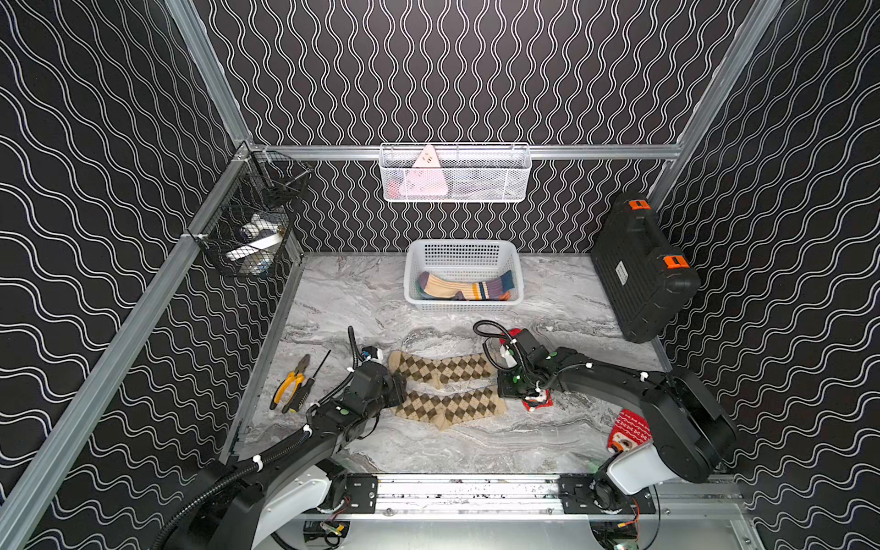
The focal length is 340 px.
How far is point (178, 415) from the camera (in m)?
0.709
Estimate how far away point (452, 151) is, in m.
0.923
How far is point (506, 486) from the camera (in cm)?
77.5
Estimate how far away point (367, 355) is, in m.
0.778
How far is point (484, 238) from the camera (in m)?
1.215
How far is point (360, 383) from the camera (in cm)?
67.2
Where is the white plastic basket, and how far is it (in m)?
(447, 276), 1.158 m
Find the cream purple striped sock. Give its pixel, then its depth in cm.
(428, 284), 110.4 cm
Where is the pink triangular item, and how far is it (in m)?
(426, 177), 0.878 m
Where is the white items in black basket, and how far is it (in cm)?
(256, 252), 74.4 cm
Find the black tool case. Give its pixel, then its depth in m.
(635, 273), 0.935 m
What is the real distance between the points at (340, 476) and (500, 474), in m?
0.361
